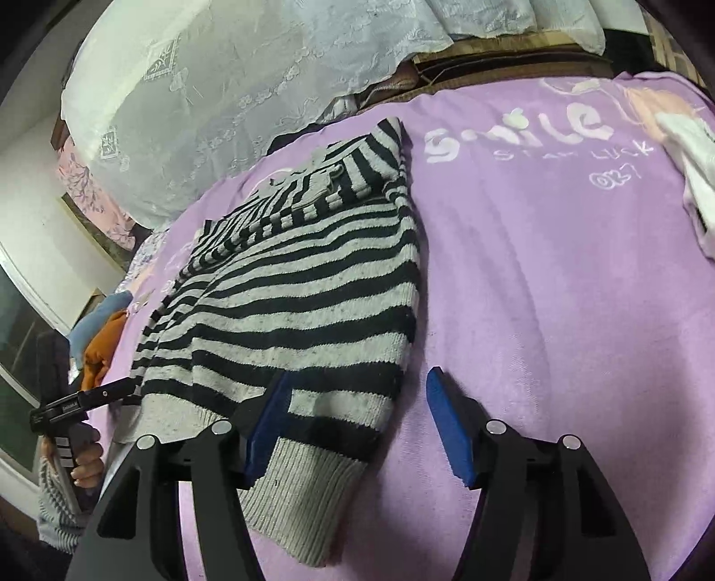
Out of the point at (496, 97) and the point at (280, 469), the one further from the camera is the point at (496, 97).
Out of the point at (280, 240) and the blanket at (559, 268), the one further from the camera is the point at (280, 240).
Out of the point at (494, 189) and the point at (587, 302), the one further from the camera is the point at (494, 189).
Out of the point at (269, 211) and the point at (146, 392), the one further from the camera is the point at (269, 211).
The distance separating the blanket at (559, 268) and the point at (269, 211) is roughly 311 mm.
